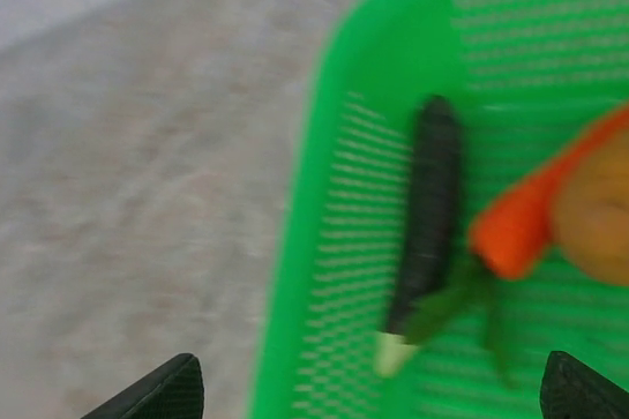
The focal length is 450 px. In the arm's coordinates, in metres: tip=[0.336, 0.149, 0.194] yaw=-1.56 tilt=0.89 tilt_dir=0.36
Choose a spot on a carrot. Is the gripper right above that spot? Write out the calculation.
Carrot: pixel (544, 207)
Going straight down, the gripper lands at: (496, 382)
Error right in the image ~ 0.037 m
Error up in the image ~ 0.085 m
Image right, in the arm's axes = (cos(yaw), sin(yaw)) = (cos(-1.56), sin(-1.56)) = (0.011, -1.000)
Image up, in the arm's axes = (-sin(yaw), cos(yaw)) = (1.000, 0.011)
Move = error right * image right + error up * image up = 0.037 * (0.011, -1.000) + 0.085 * (1.000, 0.011) = (0.085, -0.036) m
New position = tip + move = (0.336, 0.149) + (0.085, -0.036) = (0.421, 0.113) m
Distance to move = sqrt(0.085**2 + (-0.036)**2) = 0.092 m
Lined up (within 0.02 m)? 0.092 >= 0.02, so no
